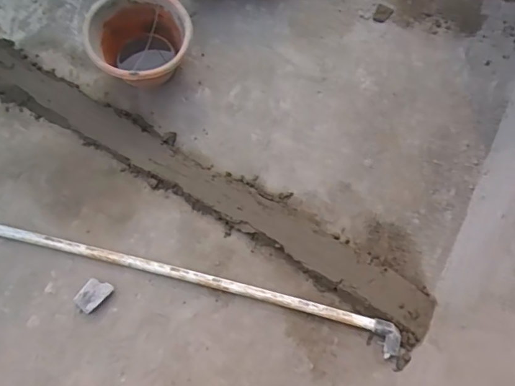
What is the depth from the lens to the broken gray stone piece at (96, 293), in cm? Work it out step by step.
Edges: (109, 283), (83, 312)
True span parallel to the image plane ≈ 9.3 cm
Span in pixels = sqrt((109 - 83)^2 + (312 - 283)^2) = 39 px
Focal length ≈ 490 px
Depth = focal length * true span / span in pixels = 490 * 9.3 / 39 = 116.8 cm
